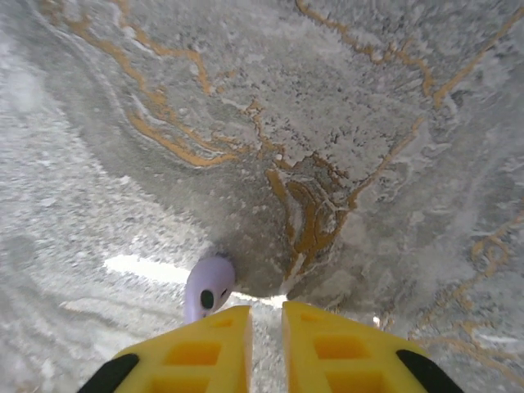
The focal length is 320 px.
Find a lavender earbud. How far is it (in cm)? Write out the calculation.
Pixel: (209, 288)
Opposite edges: (185, 289), (232, 289)
Size in pixels = 232 − 185 = 47 px
True size ≈ 1.4 cm
Distance = focal length × true size ÷ size in pixels = 320 × 1.4 ÷ 47 = 9.5 cm
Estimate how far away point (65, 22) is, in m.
0.088
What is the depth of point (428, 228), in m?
0.089
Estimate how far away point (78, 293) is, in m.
0.114
